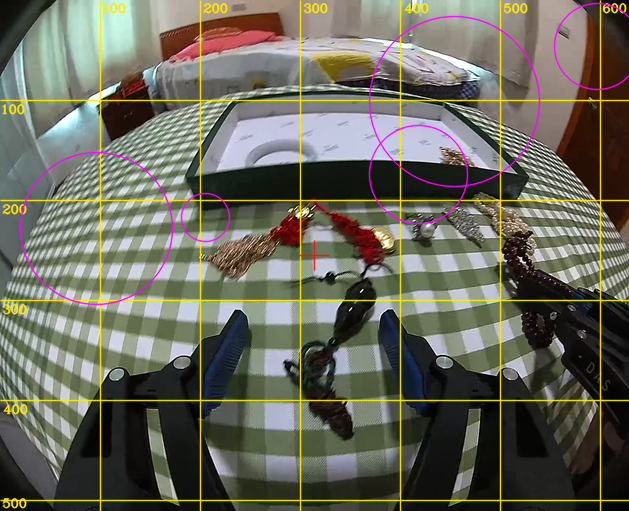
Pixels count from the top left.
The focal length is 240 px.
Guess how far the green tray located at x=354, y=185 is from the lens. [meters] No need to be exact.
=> Somewhere near 0.18 metres.
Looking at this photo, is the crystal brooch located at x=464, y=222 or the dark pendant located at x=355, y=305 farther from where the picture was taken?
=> The more distant is the crystal brooch.
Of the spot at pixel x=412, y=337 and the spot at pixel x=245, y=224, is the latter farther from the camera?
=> Yes
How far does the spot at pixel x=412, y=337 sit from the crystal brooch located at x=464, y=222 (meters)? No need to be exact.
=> About 0.13 metres, straight-line.
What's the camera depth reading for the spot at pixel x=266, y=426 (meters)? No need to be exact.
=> It's roughly 0.09 metres from the lens.
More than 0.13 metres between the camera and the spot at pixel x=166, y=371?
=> No
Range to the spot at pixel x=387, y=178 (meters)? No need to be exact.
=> Approximately 0.18 metres.
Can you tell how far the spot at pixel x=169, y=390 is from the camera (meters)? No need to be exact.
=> Roughly 0.06 metres.
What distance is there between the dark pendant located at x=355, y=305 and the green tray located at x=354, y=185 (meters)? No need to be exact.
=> approx 0.10 metres
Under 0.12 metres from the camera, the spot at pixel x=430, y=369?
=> Yes
